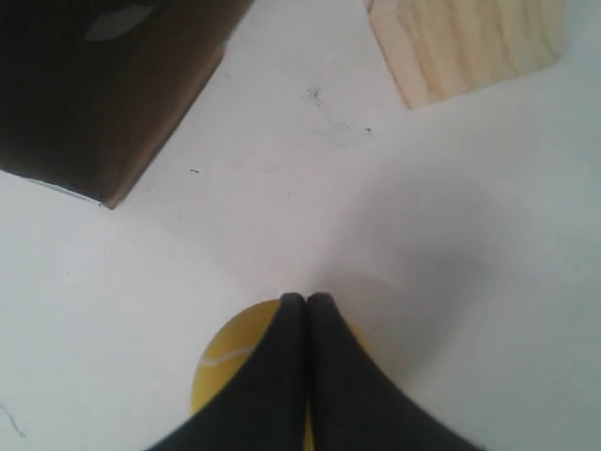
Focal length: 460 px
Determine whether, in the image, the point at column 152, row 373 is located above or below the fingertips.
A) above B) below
B) below
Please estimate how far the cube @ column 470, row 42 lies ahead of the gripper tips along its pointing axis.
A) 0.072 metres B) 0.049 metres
A) 0.072 metres
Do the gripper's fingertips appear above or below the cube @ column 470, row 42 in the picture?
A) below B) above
A) below
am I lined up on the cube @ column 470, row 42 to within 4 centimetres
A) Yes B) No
B) No
